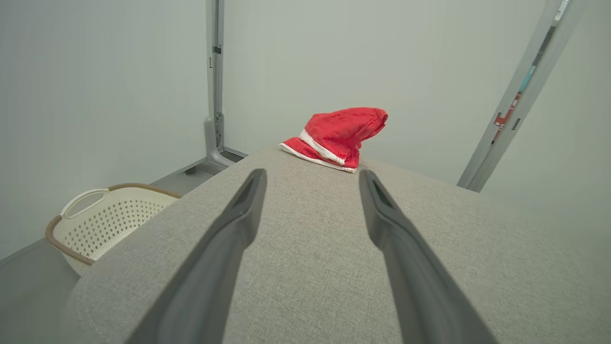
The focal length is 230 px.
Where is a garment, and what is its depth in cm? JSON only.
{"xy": [336, 136], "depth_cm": 44.4}
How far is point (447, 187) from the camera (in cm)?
46.8
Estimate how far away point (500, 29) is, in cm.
58.0
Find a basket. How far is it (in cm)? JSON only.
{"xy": [102, 217], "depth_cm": 60.1}
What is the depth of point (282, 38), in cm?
79.7
